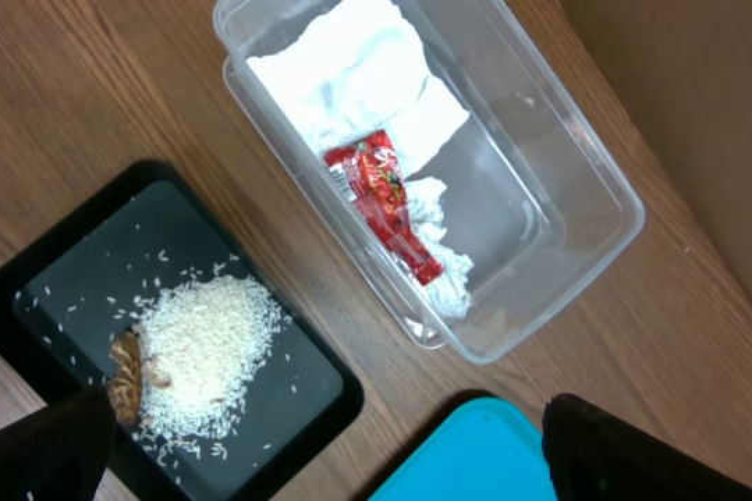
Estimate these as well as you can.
Operator: Left or right of the gripper: the black tray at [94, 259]?
Robot: Left
Operator: If the end effector travels 0.63 meters straight along where it's pointed, does it stop short of the black tray? (yes/no)
Robot: No
Operator: Determine whether the gripper is lined up with the red wrapper at [362, 164] to a tolerance of 0.02 meters. (yes/no)
Robot: No
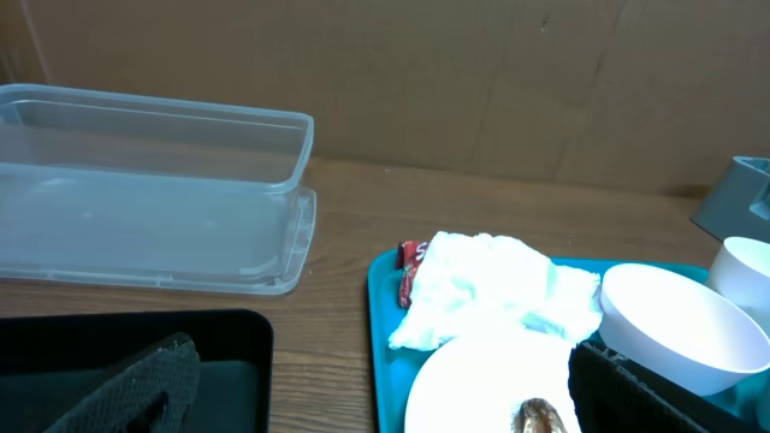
Operator: Left or right of the gripper: the black tray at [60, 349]?
Robot: Left
Operator: If the end effector travels 0.075 meters straight along where it's pointed, does it stop short of the black tray? (yes/no)
Robot: Yes
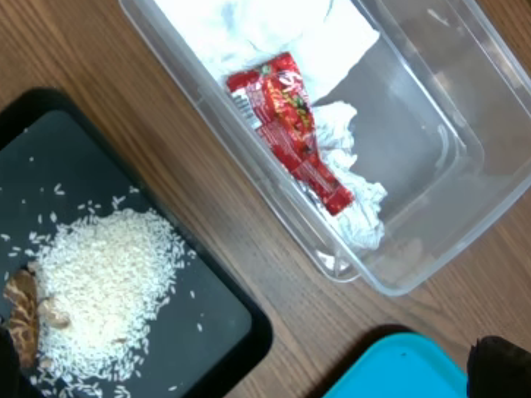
Operator: Left or right of the gripper: the black tray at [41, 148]?
Robot: Left
Operator: If the end effector travels 0.5 meters straight along where it's pointed, does it stop short of the black tray? (yes/no)
Robot: No
